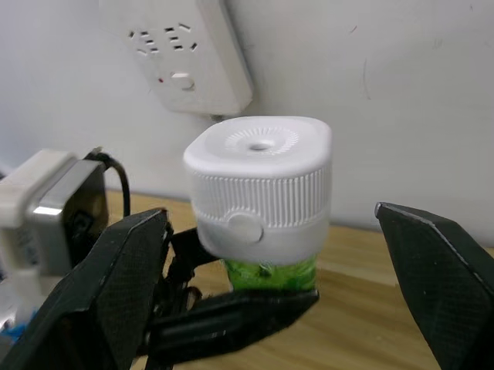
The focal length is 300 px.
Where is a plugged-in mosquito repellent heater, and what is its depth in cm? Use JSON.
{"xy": [259, 169], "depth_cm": 9.4}
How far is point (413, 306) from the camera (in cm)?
8.2
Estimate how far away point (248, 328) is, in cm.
11.5
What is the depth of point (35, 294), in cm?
12.2
